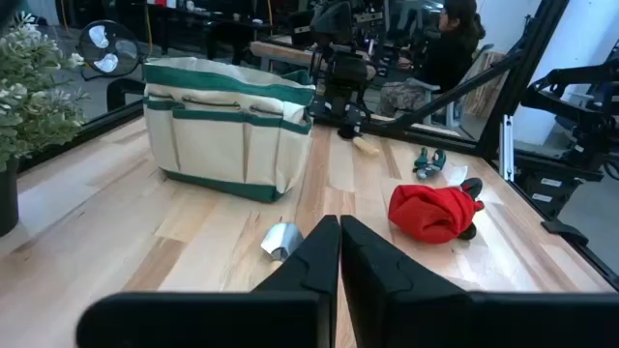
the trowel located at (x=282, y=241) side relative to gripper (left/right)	left
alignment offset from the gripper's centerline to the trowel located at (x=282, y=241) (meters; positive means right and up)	-0.04, -0.12
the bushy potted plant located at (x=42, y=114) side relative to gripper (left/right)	left
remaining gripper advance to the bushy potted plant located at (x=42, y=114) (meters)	0.14
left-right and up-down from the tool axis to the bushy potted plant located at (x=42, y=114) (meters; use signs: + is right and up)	-0.21, 0.02
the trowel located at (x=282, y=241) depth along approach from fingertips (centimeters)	19
